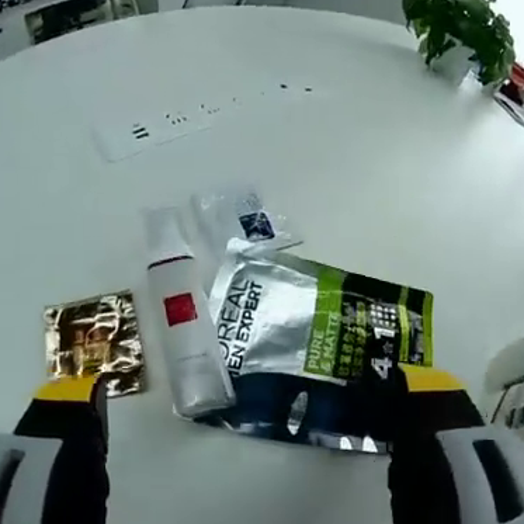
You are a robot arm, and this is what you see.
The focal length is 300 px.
Q: Name the side of the potted plant where the small white bottle at (194, 364) is, left or right.
A: Left
Q: Suppose a radar at the camera lens pinged once. Would the echo off the small white bottle at (194, 364) arrive before the echo off the potted plant?
A: Yes
Q: If someone meant to list the small white bottle at (194, 364) and the potted plant from left to right but mistakenly went right to left, which would they name first, the potted plant or the small white bottle at (194, 364)?
A: The potted plant
Q: Suppose you tipped the photo onto its side so its top edge faced right. Which of the small white bottle at (194, 364) or the potted plant would sit nearer the left edge?
A: The small white bottle
